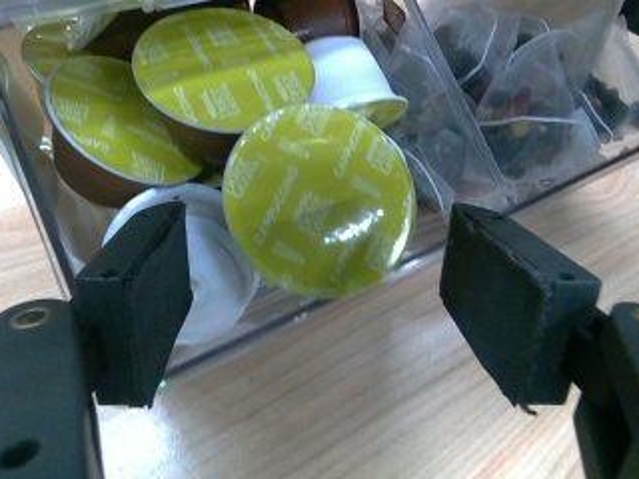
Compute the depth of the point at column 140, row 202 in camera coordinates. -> 0.132m
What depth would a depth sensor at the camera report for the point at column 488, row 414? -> 0.180m
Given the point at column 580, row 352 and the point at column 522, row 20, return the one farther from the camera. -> The point at column 522, row 20
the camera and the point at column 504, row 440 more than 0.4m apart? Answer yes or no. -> No
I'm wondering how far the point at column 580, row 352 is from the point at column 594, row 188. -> 0.233m
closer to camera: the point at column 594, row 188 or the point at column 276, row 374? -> The point at column 276, row 374
